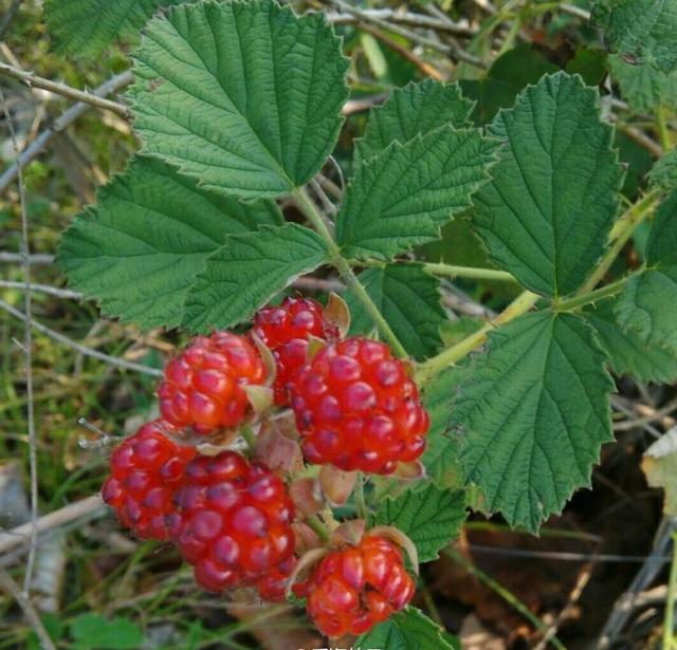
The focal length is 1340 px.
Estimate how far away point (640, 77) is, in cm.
23.4
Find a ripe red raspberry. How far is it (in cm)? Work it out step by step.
Pixel: (233, 522)
Endpoints: (218, 455), (249, 585)
Apparent span = √((249 − 218)² + (585 − 455)²) = 134 px
Actual span ≈ 1.5 cm
Distance = focal length × actual span / apparent span = 1340 × 1.5 / 134 = 15.0 cm
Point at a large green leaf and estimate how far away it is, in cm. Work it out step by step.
Pixel: (551, 186)
Endpoints: (538, 292), (562, 72)
Apparent span = √((562 − 538)² + (292 − 72)²) = 221 px
Actual span ≈ 3.1 cm
Distance = focal length × actual span / apparent span = 1340 × 3.1 / 221 = 18.8 cm
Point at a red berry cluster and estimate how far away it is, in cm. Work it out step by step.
Pixel: (252, 495)
Endpoints: (261, 596), (293, 298)
Apparent span = √((293 − 261)² + (596 − 298)²) = 300 px
Actual span ≈ 3.5 cm
Distance = focal length × actual span / apparent span = 1340 × 3.5 / 300 = 15.6 cm
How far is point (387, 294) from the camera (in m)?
0.21
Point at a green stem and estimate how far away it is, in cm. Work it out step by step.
Pixel: (347, 270)
Endpoints: (296, 191), (402, 356)
Apparent span = √((402 − 296)² + (356 − 191)²) = 196 px
Actual span ≈ 2.7 cm
Distance = focal length × actual span / apparent span = 1340 × 2.7 / 196 = 18.5 cm
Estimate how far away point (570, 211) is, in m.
0.19
